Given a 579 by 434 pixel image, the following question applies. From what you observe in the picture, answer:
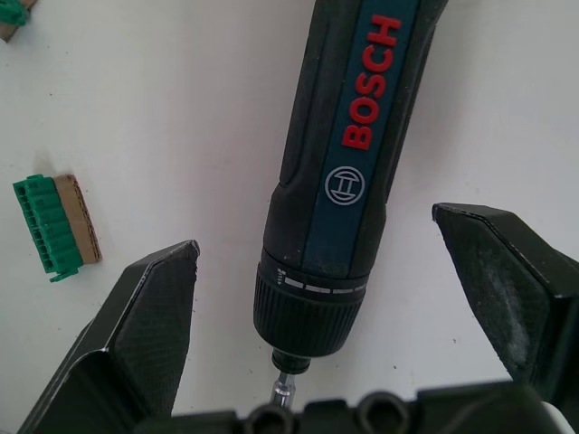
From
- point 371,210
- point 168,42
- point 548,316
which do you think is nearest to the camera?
point 548,316

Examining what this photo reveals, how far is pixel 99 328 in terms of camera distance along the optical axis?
6.4 cm

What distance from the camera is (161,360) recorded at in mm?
74

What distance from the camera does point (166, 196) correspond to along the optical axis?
0.150 metres

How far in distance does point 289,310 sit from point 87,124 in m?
0.119

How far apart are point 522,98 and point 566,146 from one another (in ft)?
0.071

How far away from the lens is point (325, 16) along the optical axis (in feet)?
0.311

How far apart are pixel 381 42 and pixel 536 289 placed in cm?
6.8

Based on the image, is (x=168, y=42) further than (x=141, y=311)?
Yes

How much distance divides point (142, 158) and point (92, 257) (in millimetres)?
56

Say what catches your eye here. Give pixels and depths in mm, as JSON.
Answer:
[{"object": "electric screwdriver", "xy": [339, 172], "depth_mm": 100}]

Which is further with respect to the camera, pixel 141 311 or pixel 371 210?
pixel 371 210

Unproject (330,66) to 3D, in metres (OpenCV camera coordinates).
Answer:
(0.011, -0.040, 0.095)

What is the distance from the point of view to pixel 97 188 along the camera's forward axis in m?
0.157

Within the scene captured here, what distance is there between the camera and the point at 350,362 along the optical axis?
0.466 feet

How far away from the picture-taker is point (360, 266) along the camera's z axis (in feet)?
0.351

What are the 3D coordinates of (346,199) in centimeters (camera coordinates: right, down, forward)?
(1.6, -0.4, 10.1)

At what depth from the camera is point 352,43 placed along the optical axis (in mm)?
92
